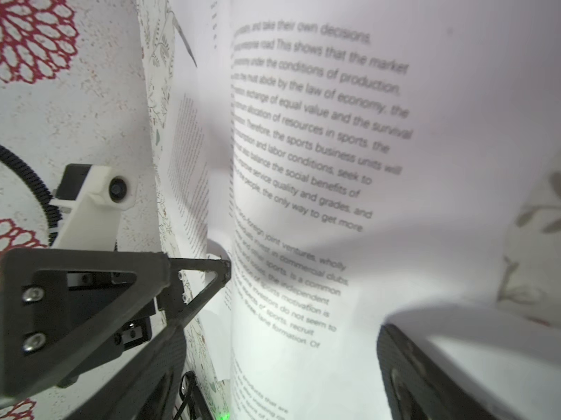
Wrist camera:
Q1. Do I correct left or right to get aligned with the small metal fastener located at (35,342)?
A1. left

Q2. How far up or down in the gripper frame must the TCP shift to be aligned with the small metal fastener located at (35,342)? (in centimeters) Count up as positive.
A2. -1.6

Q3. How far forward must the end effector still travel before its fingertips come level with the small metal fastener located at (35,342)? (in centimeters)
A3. 1.1

